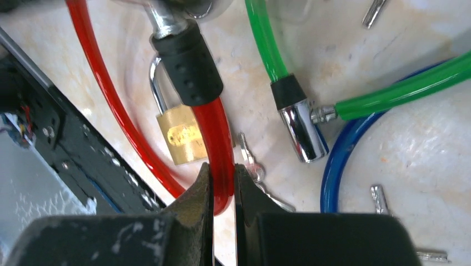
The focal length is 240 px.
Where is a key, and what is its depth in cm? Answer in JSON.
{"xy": [255, 169], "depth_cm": 20.0}
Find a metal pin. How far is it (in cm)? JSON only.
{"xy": [371, 15], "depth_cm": 14.0}
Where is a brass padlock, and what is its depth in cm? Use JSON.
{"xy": [179, 126], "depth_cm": 20.7}
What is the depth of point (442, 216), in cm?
14.9
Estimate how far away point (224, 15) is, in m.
0.182
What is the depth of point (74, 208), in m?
0.353
